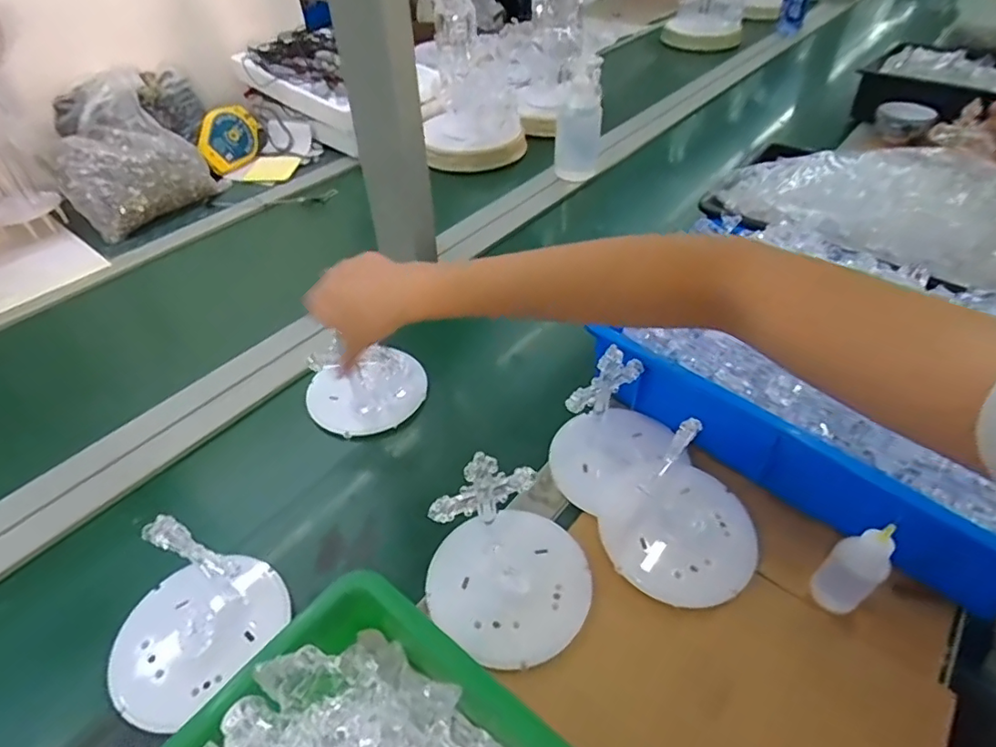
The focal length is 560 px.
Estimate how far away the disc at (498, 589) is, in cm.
45.8
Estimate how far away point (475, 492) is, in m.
0.42
